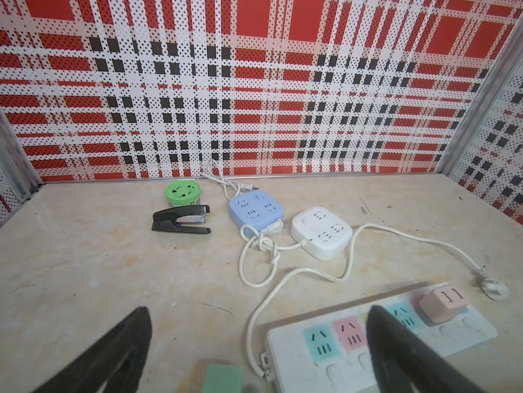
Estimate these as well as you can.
Query: Pushing the pink plug away from the white power strip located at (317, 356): right or left, camera view?
Result: right
Query: Reading the picture like a line of English text, which of the pink plug or the white power strip would you reach first?
Result: the white power strip
